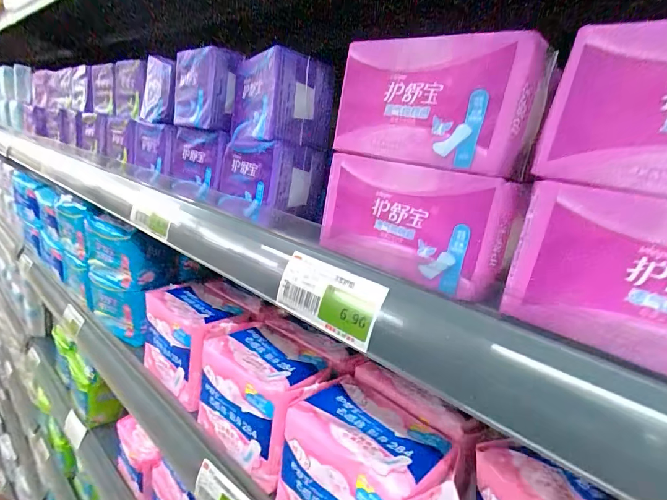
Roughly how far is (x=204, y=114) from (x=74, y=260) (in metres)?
0.434

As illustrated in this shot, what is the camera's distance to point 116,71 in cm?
46.8

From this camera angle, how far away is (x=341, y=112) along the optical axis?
24.0cm

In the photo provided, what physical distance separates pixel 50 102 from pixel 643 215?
819mm

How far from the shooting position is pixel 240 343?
15.55 inches

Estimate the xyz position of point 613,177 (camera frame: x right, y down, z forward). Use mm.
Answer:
(115, -30, 155)

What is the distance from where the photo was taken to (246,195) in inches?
12.25

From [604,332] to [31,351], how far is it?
3.853 feet

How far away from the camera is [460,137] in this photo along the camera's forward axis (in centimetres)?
19.3

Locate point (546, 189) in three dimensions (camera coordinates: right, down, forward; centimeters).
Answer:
(9.5, -2.7, 16.9)

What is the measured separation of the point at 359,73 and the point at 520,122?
3.88 inches

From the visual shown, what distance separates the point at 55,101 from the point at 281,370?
0.619 metres

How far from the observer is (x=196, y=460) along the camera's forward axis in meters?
0.398

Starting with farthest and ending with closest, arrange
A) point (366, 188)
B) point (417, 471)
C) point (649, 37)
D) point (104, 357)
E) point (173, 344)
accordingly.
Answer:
1. point (104, 357)
2. point (173, 344)
3. point (417, 471)
4. point (366, 188)
5. point (649, 37)

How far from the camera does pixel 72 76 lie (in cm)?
58.9

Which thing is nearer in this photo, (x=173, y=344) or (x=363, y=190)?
(x=363, y=190)

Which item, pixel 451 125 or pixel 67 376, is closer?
pixel 451 125

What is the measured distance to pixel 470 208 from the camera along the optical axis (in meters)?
0.193

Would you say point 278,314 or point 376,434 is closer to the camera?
point 376,434

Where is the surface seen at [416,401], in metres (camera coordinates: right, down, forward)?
(0.075, 0.138, 0.344)

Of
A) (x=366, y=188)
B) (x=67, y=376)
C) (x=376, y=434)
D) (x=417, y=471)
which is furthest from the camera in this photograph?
(x=67, y=376)

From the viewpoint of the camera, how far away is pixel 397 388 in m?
0.360

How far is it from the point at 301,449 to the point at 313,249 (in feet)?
0.540
